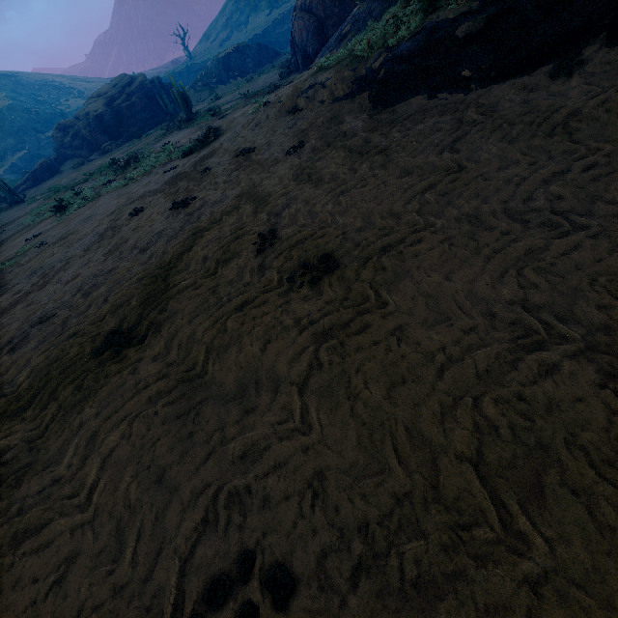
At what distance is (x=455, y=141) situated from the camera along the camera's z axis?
5043mm

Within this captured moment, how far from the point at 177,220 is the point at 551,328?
284 inches

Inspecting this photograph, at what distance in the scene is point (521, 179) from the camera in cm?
376

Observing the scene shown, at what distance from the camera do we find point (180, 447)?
106 inches

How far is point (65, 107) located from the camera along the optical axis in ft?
197

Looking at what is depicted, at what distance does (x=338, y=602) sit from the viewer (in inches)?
64.9

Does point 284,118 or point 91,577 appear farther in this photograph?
point 284,118

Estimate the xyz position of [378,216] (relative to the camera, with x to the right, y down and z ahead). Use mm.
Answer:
(962, -1285, 4305)

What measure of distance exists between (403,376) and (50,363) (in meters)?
5.02

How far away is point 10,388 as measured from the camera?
433 centimetres

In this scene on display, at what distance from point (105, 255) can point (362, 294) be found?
6.69 meters

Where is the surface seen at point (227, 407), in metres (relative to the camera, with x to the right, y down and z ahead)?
(-0.75, 0.90, 2.84)

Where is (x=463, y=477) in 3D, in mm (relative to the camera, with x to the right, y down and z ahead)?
(916, 1002, 1837)

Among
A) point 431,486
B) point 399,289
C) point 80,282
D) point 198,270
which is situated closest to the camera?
point 431,486

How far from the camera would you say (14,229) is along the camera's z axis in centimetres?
1524

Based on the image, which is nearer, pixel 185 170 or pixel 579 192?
pixel 579 192

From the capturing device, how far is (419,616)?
1520 mm

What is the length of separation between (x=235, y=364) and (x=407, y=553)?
2132 millimetres

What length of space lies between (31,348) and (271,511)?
209 inches

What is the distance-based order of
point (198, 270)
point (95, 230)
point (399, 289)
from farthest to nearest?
point (95, 230)
point (198, 270)
point (399, 289)

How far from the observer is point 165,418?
9.83ft

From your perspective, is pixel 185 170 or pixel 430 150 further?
pixel 185 170

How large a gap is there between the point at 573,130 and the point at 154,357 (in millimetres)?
5973
